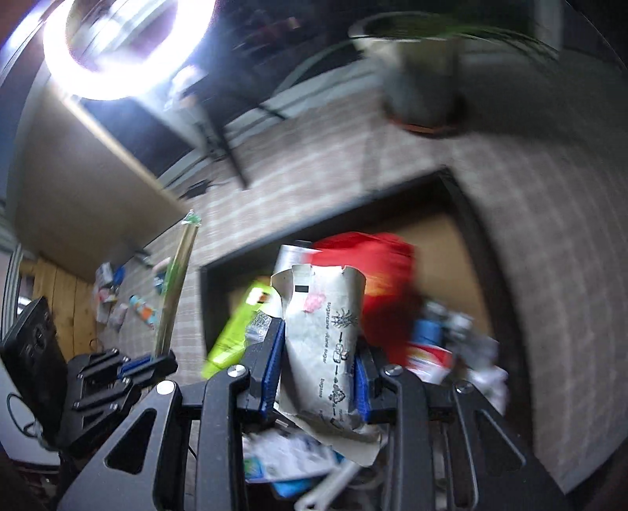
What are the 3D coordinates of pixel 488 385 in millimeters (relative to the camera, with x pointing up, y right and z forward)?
(-107, 150, 151)

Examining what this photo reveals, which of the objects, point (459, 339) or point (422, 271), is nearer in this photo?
point (459, 339)

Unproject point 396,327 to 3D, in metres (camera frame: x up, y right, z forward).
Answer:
(-0.048, 0.060, 0.170)

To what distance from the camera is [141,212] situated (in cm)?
38.6

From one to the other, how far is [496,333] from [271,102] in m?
0.501

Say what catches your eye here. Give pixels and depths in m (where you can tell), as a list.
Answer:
- bin [471,220]: 0.184 m
- sleeve [177,283]: 0.162 m
- bright ring light [130,47]

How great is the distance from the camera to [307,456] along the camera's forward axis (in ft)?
0.554

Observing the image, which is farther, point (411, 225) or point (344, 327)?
point (411, 225)

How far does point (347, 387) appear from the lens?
0.088 metres

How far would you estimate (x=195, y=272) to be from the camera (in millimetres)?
370

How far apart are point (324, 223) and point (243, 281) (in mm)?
140

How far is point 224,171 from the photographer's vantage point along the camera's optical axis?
0.415m

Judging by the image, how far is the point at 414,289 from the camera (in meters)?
0.174

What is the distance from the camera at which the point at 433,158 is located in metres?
0.264

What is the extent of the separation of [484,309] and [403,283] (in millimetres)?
114

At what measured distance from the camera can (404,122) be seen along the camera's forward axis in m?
0.283

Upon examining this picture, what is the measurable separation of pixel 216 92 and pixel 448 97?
1.037 feet
